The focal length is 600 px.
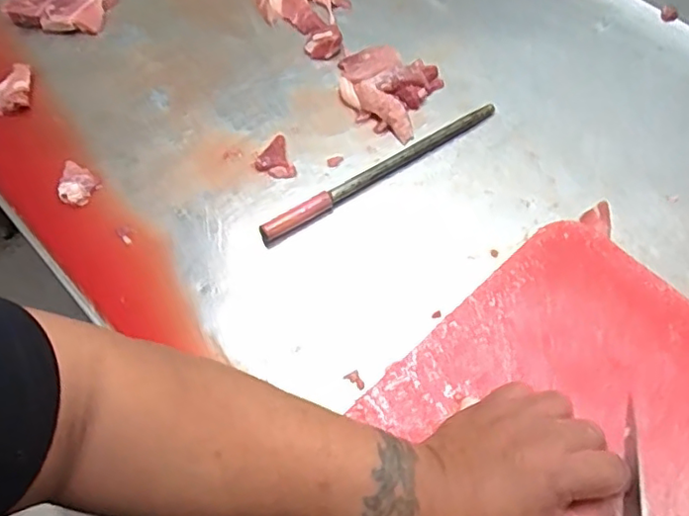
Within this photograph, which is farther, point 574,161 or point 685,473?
point 574,161

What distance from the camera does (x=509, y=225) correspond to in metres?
0.559

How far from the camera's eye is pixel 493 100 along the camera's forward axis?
2.086ft

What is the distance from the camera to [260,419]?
0.346 m

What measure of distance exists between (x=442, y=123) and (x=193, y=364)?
0.377 metres

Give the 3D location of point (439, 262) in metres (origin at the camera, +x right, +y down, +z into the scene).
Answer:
(0.085, 0.004, 0.541)

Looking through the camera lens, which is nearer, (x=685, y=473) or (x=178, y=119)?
(x=685, y=473)

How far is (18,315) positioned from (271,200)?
1.037 ft

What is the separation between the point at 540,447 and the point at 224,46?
0.537 metres

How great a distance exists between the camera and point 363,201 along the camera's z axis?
57.4 cm

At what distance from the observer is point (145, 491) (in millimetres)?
324

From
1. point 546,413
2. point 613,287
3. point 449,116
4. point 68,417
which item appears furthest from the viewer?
point 449,116

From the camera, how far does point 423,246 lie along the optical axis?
0.549 meters

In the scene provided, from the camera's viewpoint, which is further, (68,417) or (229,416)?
(229,416)

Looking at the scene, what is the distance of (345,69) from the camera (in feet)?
2.153

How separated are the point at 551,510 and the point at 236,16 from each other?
60.8cm

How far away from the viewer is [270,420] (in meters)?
0.350

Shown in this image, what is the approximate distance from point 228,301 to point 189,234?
82mm

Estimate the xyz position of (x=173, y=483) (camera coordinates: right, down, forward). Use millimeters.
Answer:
(-92, 122, 325)

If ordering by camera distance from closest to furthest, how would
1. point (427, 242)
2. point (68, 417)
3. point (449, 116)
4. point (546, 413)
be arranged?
point (68, 417) → point (546, 413) → point (427, 242) → point (449, 116)

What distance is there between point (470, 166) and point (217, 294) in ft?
0.897

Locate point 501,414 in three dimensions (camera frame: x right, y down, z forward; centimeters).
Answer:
(10.4, 10.4, 40.1)

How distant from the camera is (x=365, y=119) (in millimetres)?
624
